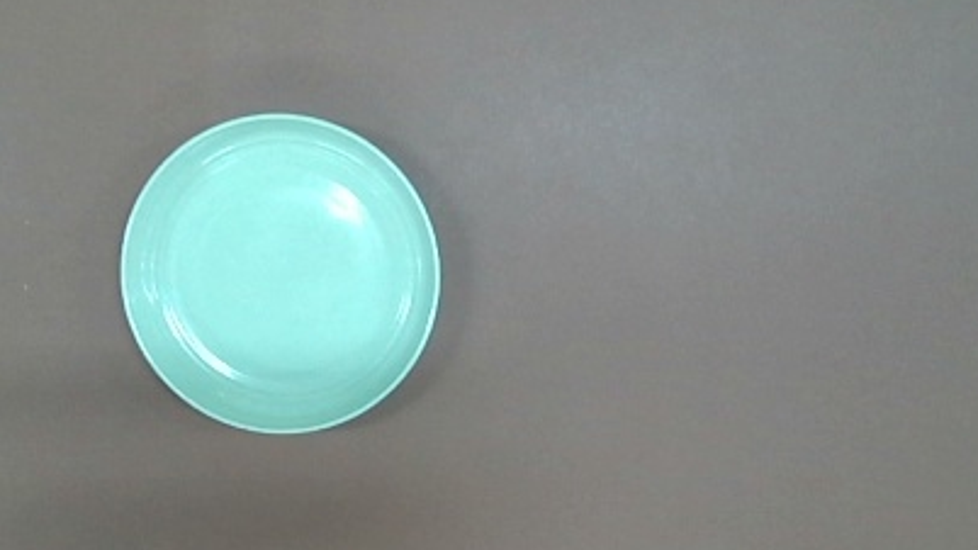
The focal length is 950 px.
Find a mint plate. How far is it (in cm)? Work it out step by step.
Position in the image: (283, 276)
Edges: (120, 275), (441, 275)
Span in the image = 441 - 120 = 321 px
Actual span ≈ 20.0 cm
Depth = focal length * actual span / span in the image = 950 * 20.0 / 321 = 59.2 cm
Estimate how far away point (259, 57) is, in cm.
59.3
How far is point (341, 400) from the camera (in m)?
0.60
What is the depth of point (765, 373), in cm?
61.4
